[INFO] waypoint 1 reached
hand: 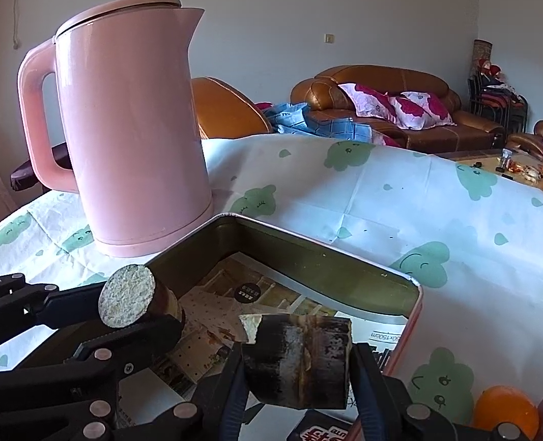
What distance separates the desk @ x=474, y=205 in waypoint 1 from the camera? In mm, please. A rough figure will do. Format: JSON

{"answer_mm": 245}

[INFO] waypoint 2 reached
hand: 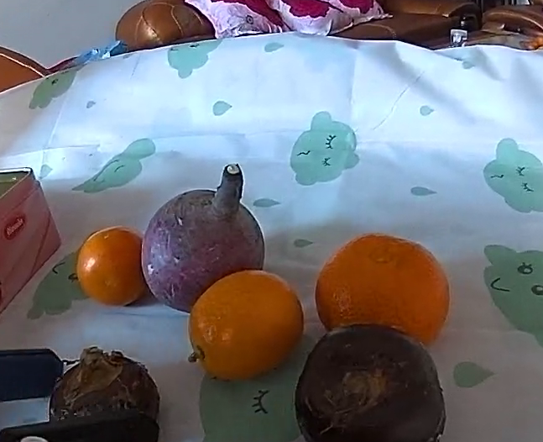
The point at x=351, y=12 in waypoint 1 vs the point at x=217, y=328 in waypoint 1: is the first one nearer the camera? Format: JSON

{"answer": false}

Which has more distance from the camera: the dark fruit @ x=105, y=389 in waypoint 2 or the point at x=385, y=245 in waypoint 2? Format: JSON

{"answer": "point at x=385, y=245 in waypoint 2"}

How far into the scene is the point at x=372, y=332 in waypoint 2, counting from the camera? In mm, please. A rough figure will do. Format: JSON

{"answer_mm": 147}

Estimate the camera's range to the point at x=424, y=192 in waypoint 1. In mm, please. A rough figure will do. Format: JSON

{"answer_mm": 268}

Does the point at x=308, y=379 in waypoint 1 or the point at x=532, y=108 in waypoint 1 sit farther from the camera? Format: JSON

{"answer": "point at x=532, y=108 in waypoint 1"}

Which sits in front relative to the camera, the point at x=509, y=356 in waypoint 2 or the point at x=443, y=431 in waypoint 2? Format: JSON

{"answer": "point at x=443, y=431 in waypoint 2"}

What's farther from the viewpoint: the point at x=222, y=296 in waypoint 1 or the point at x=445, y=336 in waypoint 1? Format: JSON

{"answer": "point at x=222, y=296 in waypoint 1"}

